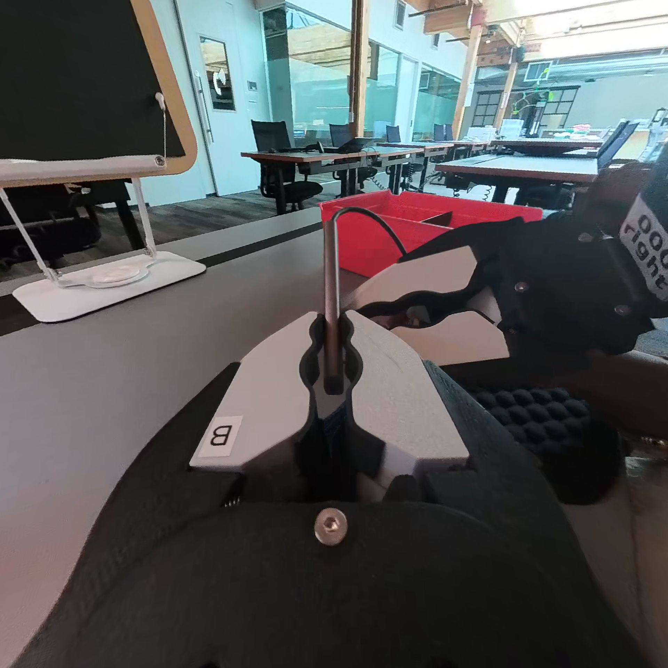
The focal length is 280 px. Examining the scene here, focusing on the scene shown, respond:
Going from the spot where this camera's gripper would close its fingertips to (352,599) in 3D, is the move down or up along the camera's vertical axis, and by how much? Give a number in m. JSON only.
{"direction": "down", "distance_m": 0.049}

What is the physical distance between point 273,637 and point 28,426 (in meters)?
0.30

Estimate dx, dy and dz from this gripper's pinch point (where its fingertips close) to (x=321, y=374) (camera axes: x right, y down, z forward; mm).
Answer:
(-11, 48, 123)

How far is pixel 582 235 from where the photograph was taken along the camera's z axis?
141 mm

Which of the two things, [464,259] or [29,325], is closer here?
[464,259]

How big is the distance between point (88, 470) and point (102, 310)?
0.837ft

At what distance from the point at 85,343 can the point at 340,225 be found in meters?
0.36

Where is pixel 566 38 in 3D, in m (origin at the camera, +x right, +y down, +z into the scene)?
(3.933, -5.000, 4.747)

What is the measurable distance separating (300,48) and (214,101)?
1.64 meters

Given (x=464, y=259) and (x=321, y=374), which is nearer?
(x=464, y=259)

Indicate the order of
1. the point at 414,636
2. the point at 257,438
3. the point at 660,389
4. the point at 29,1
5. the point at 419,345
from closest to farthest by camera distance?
the point at 414,636, the point at 257,438, the point at 419,345, the point at 660,389, the point at 29,1

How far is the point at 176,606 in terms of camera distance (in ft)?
0.13

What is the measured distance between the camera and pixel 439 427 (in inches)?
2.81

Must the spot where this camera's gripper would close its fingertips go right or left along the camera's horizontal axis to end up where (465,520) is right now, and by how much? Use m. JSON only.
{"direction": "right", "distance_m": 0.024}

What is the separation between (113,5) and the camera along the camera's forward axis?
1.137 ft

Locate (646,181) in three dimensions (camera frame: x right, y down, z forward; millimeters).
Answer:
(118, -58, 106)

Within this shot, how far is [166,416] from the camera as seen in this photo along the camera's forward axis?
23.1cm

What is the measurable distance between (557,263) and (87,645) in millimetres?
193

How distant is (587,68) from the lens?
4740 mm

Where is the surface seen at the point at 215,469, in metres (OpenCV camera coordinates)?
(-0.027, 0.030, 0.063)

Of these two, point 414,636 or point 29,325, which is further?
point 29,325

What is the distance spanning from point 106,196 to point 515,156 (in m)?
2.68

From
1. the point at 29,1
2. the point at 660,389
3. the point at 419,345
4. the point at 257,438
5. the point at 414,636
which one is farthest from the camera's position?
the point at 29,1

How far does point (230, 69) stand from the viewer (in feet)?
14.06

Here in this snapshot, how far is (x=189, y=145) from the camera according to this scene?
436 millimetres

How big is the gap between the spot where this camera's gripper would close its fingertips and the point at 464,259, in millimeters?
79

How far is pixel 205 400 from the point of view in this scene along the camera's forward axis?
3.14 inches
